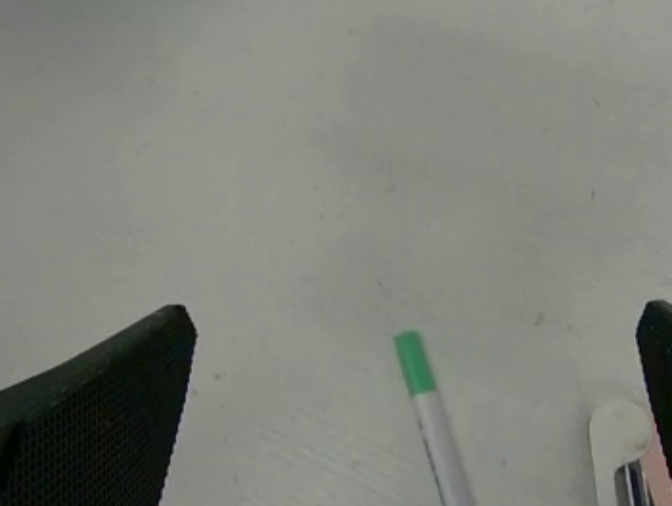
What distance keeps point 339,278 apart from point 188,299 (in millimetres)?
88

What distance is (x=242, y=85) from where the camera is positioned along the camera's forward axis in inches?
17.37

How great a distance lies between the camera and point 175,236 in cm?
43.6

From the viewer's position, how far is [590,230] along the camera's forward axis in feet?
1.150

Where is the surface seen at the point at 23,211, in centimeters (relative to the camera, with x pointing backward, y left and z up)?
(-48.1, 18.9, 2.6)

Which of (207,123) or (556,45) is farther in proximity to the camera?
(207,123)

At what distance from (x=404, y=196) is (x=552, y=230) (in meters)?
0.078

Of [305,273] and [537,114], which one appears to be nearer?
[537,114]

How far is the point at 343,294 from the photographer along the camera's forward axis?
0.391 metres

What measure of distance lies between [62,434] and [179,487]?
0.318 meters

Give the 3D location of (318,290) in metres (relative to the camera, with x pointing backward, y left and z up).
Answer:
(-0.397, 0.008, -0.019)

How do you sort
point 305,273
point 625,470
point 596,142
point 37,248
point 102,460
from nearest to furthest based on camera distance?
point 102,460 < point 625,470 < point 596,142 < point 305,273 < point 37,248

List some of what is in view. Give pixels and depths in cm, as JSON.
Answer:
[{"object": "pink-white eraser", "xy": [634, 483], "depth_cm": 30.1}]

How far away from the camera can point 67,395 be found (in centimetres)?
10.5

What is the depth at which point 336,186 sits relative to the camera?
406mm

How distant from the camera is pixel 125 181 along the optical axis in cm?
45.7

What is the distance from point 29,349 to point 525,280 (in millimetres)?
287

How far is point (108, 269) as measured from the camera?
448 mm
